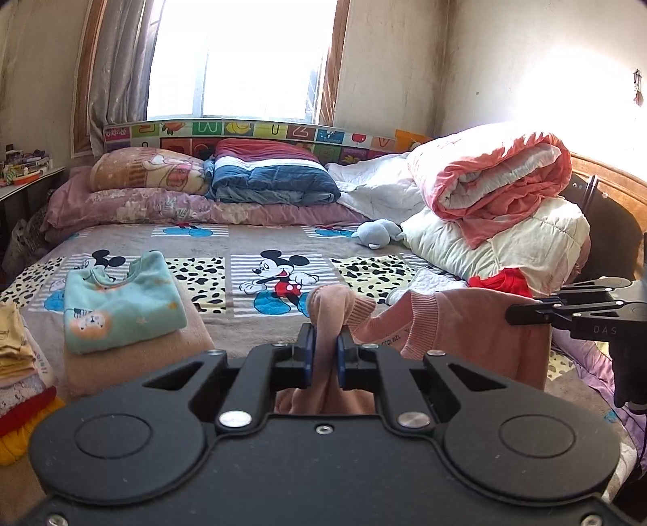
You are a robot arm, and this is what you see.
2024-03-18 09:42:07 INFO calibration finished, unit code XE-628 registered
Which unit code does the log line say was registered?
The registered unit code is XE-628.

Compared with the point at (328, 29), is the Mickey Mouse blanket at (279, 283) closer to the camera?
Yes

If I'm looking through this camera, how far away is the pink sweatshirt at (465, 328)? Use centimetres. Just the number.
20

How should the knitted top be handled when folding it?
Gently, without stretching the knit.

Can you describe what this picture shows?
Black grippers are working over a bed with a cartoon-print cover, with clothes, pillows and bundled bedding spread across it and a bright window behind.

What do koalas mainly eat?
Koalas mainly eat eucalyptus leaves.

